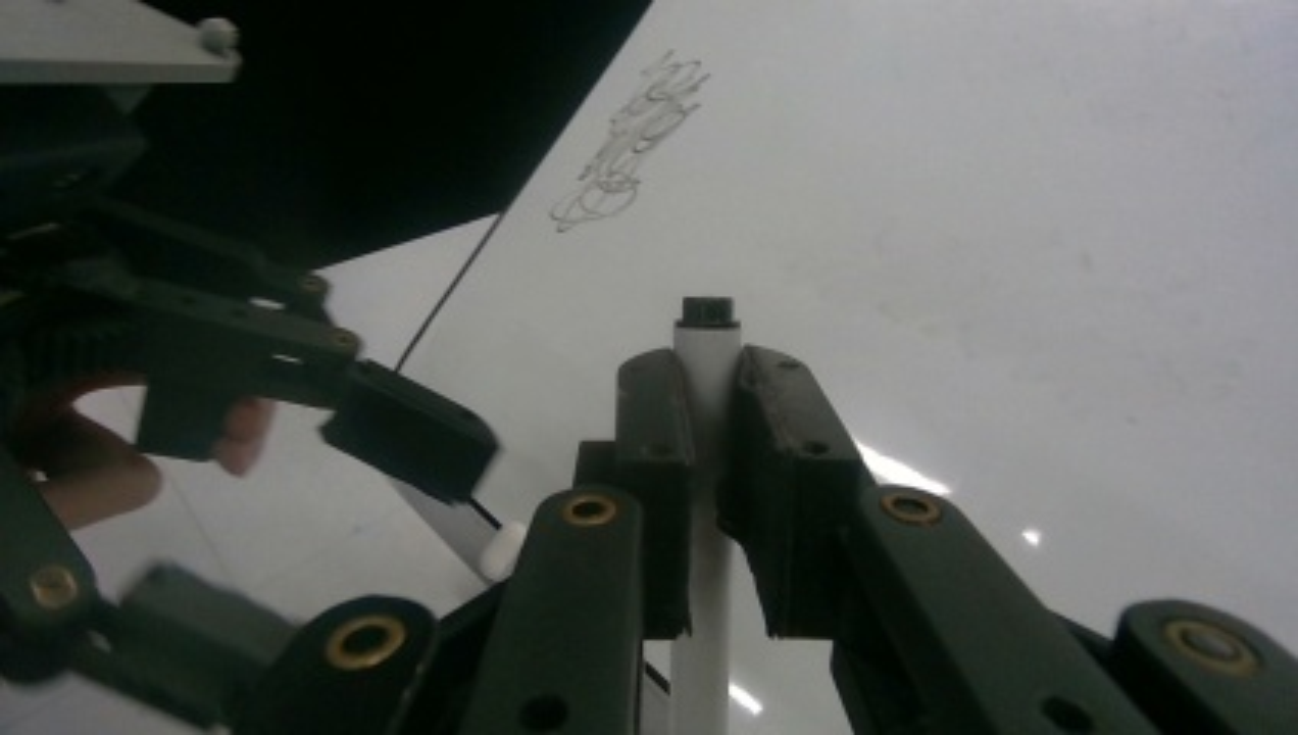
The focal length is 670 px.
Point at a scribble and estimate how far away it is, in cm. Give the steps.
Location: (629, 139)
Edge pixels: (571, 229), (691, 62)
Size in pixels = sqrt((691 - 571)**2 + (229 - 62)**2) = 206 px
True size ~ 10.0 cm
Distance from the camera = focal length * true size / size in pixels = 670 * 10.0 / 206 = 32.5 cm
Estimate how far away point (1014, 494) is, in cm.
18.9
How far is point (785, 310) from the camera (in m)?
0.24
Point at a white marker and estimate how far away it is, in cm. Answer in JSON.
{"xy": [708, 344], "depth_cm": 11.1}
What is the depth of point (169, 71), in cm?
11.2
